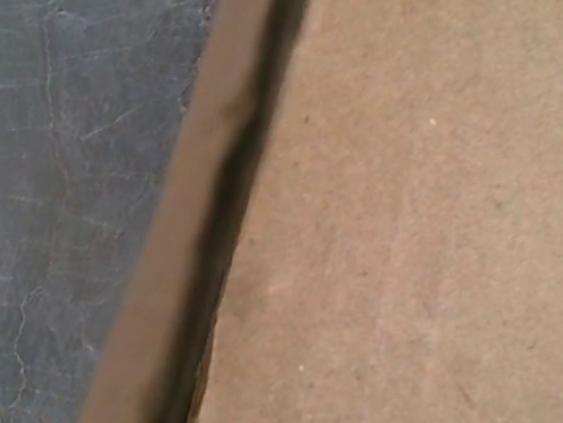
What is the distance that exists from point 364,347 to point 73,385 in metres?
0.185

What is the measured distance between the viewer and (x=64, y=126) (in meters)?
0.253

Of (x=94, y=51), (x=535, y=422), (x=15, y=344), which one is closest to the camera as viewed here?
(x=535, y=422)

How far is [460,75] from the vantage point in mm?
81

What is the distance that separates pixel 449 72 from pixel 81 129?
200 mm

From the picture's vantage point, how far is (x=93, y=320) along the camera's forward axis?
0.233 m

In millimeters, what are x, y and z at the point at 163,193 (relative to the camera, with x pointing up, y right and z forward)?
(7, -47, 249)

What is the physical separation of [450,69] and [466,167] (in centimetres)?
1.4

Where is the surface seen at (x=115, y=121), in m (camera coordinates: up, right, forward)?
(0.035, -0.066, 0.256)

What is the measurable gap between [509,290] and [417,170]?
18 millimetres

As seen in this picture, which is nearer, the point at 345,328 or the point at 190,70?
the point at 345,328

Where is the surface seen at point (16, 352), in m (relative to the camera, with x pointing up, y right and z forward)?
(-0.052, -0.098, 0.227)

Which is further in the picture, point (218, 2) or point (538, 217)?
point (218, 2)

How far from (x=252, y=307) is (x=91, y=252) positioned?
0.184m

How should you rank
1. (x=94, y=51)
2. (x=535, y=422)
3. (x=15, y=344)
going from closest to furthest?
(x=535, y=422)
(x=15, y=344)
(x=94, y=51)

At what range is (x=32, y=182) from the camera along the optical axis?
24.5 centimetres

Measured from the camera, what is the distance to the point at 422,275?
0.072m

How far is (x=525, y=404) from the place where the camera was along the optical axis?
68 mm

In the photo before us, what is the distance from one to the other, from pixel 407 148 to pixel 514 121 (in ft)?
0.046

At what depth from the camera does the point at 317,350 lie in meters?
0.069

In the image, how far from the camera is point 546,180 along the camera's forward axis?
0.249 ft

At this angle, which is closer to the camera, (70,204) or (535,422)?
(535,422)

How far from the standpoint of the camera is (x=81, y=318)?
0.764 feet
